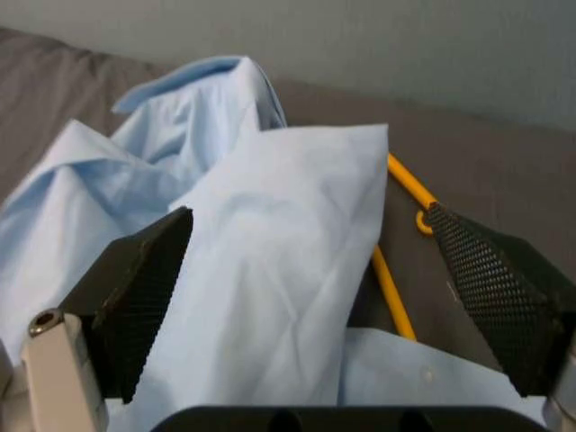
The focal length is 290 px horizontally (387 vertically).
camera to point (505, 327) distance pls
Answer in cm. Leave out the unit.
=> 8.3
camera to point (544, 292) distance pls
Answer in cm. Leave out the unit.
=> 7.2
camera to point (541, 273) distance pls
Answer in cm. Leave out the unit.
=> 7.8
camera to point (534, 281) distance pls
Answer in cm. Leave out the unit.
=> 7.6
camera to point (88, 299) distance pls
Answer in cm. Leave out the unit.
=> 7.4
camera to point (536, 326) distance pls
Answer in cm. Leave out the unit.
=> 7.3
